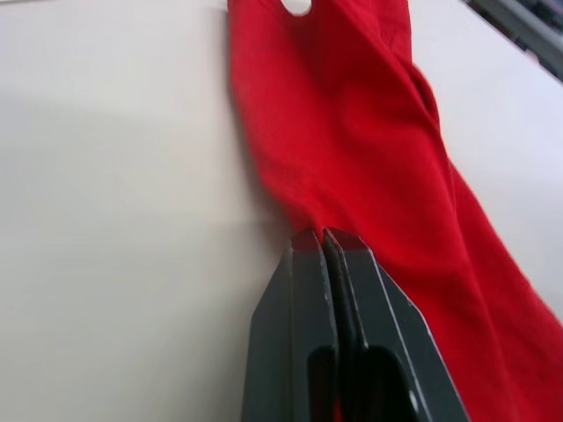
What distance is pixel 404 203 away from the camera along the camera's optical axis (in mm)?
123

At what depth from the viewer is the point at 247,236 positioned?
110 millimetres

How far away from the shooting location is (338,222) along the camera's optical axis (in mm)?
108

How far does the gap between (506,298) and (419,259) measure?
0.036m

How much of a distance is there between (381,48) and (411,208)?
7.2 cm

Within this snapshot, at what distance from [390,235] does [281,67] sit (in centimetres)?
9.1

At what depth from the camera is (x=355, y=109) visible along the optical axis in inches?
5.76

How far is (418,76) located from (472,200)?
2.41 inches

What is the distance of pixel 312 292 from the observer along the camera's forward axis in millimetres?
64

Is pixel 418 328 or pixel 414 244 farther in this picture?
pixel 414 244

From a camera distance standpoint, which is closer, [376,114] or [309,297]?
[309,297]

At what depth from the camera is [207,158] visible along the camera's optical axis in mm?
124

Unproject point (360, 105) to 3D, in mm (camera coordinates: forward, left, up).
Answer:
(147, -34, 44)

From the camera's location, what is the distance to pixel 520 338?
0.358ft

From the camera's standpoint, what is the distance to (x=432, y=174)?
0.127m

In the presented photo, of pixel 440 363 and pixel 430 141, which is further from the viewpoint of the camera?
pixel 430 141

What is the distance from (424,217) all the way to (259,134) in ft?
0.216

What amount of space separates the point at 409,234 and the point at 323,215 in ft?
0.106

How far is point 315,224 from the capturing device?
0.333 feet

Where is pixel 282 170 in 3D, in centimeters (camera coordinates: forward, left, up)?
(11.7, -0.1, 1.3)

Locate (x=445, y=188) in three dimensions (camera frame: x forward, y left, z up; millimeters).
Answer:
(129, -62, 8)
